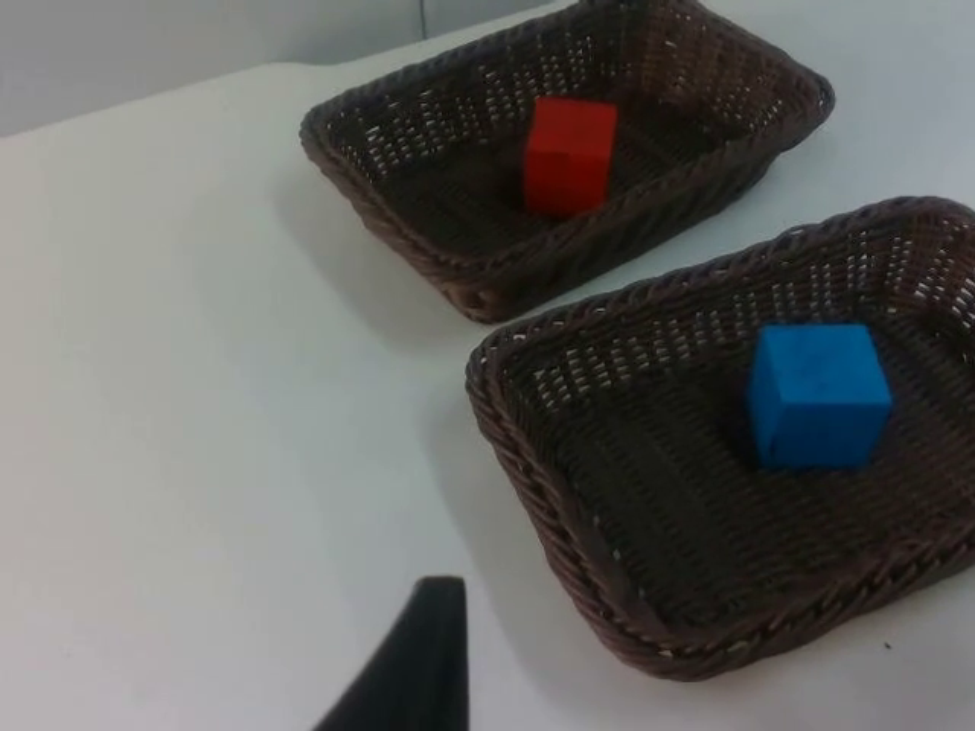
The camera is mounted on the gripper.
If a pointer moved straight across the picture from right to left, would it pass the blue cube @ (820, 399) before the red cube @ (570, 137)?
yes
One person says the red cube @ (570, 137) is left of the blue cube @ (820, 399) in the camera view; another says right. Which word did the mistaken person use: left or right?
right
